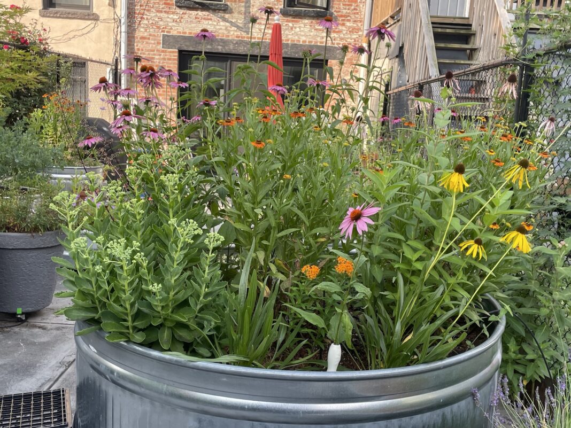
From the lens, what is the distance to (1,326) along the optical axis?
320 cm

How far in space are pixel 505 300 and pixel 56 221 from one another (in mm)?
2458

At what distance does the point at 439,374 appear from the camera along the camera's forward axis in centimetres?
117

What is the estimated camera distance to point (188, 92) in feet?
7.60

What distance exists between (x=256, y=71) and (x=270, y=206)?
78cm

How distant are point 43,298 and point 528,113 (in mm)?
2953

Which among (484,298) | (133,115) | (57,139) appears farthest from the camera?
(57,139)

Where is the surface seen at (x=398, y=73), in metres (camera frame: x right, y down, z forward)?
(1.88, -2.34, 9.11)

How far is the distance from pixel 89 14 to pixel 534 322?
10212mm

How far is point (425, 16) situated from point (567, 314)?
5712mm

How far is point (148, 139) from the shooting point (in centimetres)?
202

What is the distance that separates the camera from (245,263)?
143 centimetres

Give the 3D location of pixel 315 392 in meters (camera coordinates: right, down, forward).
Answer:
(0.06, 0.35, 1.08)

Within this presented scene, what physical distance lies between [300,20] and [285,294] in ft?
31.5

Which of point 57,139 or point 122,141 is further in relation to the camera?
point 57,139

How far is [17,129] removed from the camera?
4098mm

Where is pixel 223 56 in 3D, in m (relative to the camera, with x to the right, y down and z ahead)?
(-1.20, -3.06, 10.64)

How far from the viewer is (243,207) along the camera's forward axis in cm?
167

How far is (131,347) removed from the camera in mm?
1192

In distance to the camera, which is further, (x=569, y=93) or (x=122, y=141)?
(x=569, y=93)

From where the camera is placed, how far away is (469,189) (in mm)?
1823

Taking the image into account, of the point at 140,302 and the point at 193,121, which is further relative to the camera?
the point at 193,121

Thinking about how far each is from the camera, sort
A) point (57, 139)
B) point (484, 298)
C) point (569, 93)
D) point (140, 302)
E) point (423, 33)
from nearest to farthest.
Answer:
1. point (140, 302)
2. point (484, 298)
3. point (569, 93)
4. point (57, 139)
5. point (423, 33)
